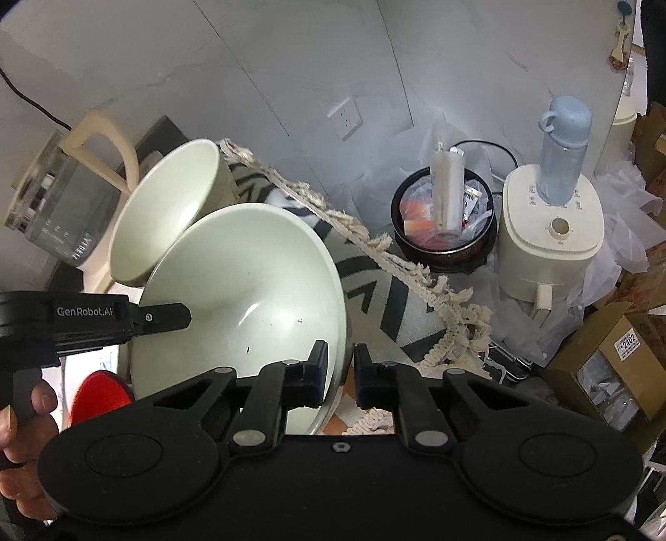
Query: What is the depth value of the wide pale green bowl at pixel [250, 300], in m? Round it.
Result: roughly 0.19 m
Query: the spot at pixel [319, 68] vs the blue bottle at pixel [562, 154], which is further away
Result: the spot at pixel [319, 68]
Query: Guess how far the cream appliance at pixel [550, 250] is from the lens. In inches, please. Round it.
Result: roughly 16 in
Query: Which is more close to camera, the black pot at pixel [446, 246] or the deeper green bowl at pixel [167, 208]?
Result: the deeper green bowl
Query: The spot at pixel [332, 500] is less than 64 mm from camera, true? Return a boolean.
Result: true
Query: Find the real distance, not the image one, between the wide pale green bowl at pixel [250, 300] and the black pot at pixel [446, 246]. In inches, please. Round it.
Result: roughly 19 in
